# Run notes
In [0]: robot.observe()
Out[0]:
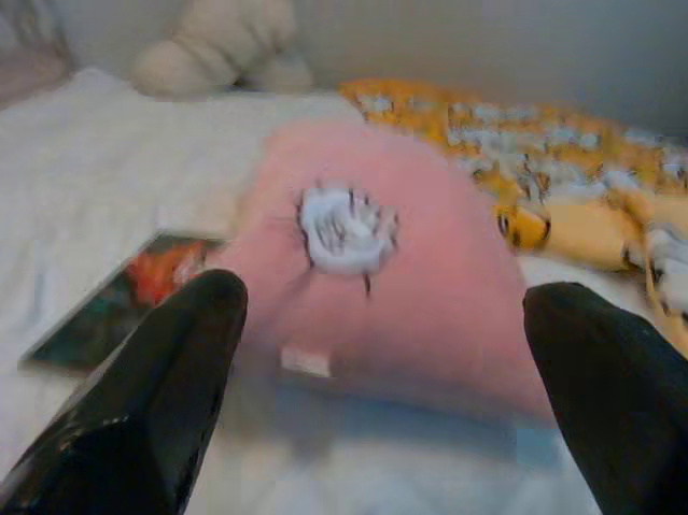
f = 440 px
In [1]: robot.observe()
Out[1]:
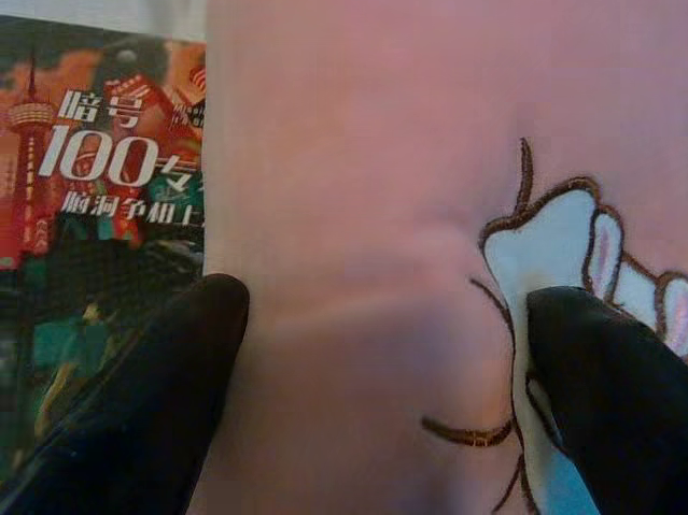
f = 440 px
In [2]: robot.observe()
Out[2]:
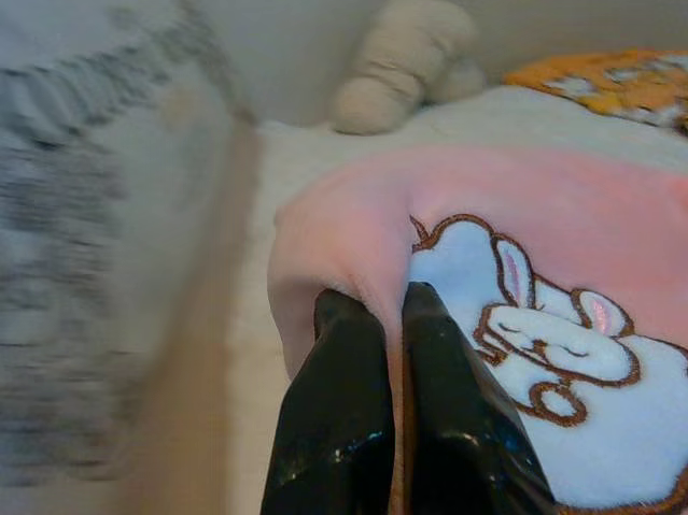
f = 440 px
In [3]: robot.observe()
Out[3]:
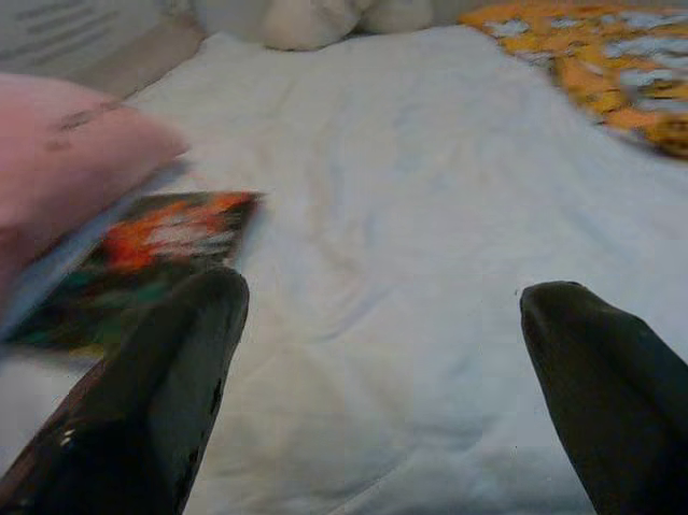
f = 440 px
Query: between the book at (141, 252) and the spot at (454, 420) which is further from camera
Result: That would be the book at (141, 252).
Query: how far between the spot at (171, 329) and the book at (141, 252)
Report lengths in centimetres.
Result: 35.2 centimetres
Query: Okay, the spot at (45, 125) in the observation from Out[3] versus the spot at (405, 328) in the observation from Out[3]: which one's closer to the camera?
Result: The spot at (405, 328) in the observation from Out[3], it seems.
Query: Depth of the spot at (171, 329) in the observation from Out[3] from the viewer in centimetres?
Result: Maybe 7.0 centimetres.
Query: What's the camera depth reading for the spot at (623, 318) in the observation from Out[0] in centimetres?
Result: Depth: 7.6 centimetres.
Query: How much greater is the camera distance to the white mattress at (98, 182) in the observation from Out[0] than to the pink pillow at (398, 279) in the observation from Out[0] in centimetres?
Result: by 32.6 centimetres
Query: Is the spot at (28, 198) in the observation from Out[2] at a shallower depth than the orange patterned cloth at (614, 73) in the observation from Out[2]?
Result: Yes
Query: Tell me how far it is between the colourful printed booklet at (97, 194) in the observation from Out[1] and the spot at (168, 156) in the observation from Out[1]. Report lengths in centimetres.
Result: About 3.0 centimetres, straight-line.
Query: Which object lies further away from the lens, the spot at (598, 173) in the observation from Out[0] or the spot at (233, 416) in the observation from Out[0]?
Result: The spot at (598, 173) in the observation from Out[0] is deeper.
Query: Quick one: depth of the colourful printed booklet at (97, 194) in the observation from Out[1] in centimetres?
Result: Looks like 16.6 centimetres.
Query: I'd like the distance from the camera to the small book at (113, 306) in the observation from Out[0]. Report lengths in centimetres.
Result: Depth: 37.5 centimetres.
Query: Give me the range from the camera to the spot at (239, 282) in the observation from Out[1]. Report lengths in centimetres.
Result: The depth is 8.8 centimetres.
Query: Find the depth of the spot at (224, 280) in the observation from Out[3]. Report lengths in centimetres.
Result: Its depth is about 9.6 centimetres.
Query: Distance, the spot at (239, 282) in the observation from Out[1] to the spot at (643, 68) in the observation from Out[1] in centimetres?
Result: About 11.2 centimetres apart.
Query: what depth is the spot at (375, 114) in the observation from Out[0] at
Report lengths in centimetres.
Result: Depth: 105.2 centimetres.
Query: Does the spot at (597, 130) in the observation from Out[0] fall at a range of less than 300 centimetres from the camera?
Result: Yes
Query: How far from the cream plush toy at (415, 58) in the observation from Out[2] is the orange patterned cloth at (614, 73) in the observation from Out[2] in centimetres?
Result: The distance is about 54.1 centimetres.
